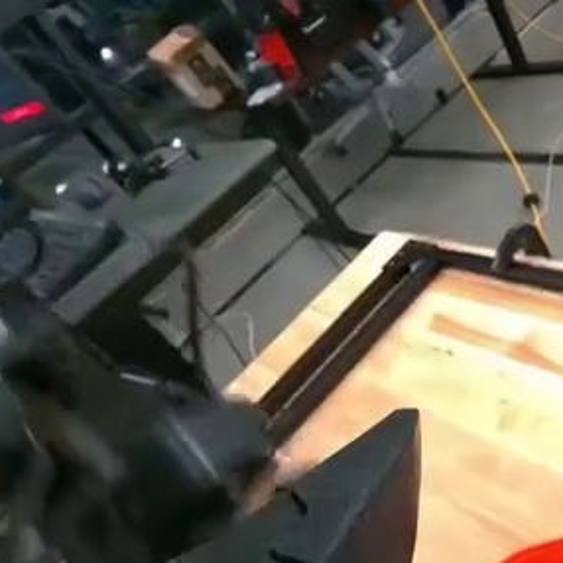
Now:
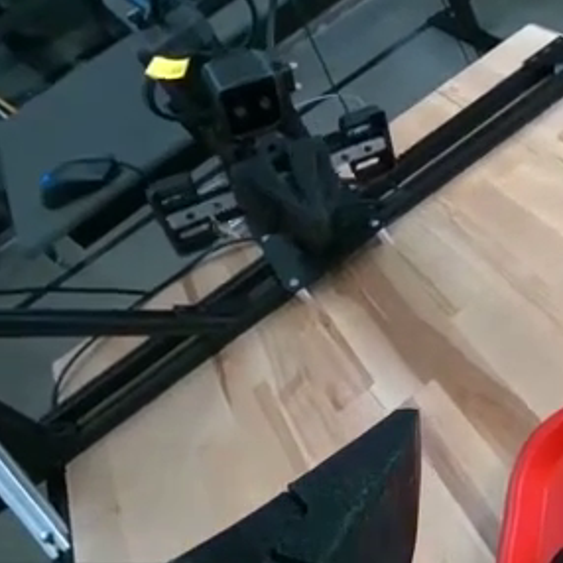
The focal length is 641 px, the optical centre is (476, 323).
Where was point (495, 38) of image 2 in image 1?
[365, 236]
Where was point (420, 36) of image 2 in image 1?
[297, 245]
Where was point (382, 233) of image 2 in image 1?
[278, 456]
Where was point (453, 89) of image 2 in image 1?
[324, 302]
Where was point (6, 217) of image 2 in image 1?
out of view
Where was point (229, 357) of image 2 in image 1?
out of view
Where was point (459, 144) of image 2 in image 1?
[337, 352]
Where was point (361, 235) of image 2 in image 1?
[256, 460]
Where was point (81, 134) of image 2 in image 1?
out of view
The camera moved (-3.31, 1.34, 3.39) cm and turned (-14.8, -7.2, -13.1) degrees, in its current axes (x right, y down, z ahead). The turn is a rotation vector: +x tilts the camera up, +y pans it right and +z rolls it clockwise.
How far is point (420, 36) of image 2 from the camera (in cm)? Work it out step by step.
In image 1: (297, 245)
Lens distortion: small
Without the rotation = (297, 245) rotated by (14.8, 7.2, 13.1) degrees = (414, 41)
Disparity in x = 414 - 420 = -6 px, too small to triangulate
Estimated depth ≈ 292.2 cm
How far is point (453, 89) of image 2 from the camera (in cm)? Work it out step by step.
In image 1: (324, 302)
Lens distortion: small
Without the rotation = (324, 302) rotated by (14.8, 7.2, 13.1) degrees = (430, 108)
Disparity in x = 430 - 453 = -23 px
Pixels from centre = 430 - 476 = -46 px
Depth = (focal length × move right - pixels from centre × move ahead) / disparity = (641 × (-3.31) - (-46) × 3.39) / (-23) = (-2121.71 - (-155.94)) / (-23) = -1965.77 / (-23) = 85.5 cm
